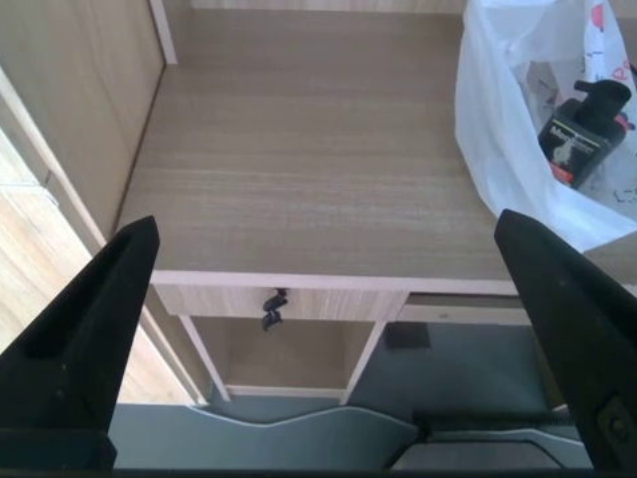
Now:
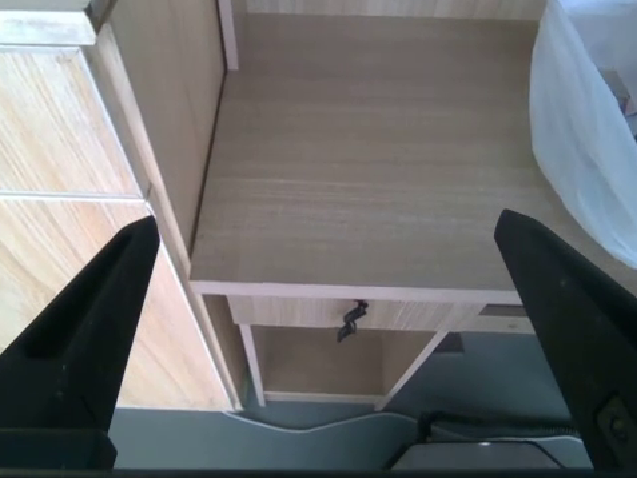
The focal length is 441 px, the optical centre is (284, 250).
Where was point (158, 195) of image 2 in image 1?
[61, 183]
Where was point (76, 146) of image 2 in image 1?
out of view
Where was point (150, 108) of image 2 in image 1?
[39, 97]
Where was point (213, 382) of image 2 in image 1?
[165, 375]
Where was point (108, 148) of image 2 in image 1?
out of view
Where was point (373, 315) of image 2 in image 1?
[300, 305]
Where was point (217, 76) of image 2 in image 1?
[151, 70]
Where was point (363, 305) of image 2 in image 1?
[282, 293]
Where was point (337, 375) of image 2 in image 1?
[298, 369]
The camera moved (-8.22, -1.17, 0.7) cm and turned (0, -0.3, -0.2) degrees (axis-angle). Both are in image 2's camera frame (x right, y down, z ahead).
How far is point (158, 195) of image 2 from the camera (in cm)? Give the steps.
In image 1: (61, 183)
Lens distortion: small
Corrected for the turn = (61, 183) rotated by (0, 0.3, 0.2) degrees = (64, 182)
Shift in x = 64 - 158 = -94 px
Pixels from centre = 64 - 284 = -220 px
Depth = (focal length * move right - pixels from centre * move ahead) / shift = (441 * (-8.22) - (-220) * 0.7) / (-94) = (-3625.02 - (-154)) / (-94) = -3471.02 / (-94) = 36.9 cm
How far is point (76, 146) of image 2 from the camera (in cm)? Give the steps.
In image 1: out of view, so can't triangulate
Estimated depth: about 29.7 cm
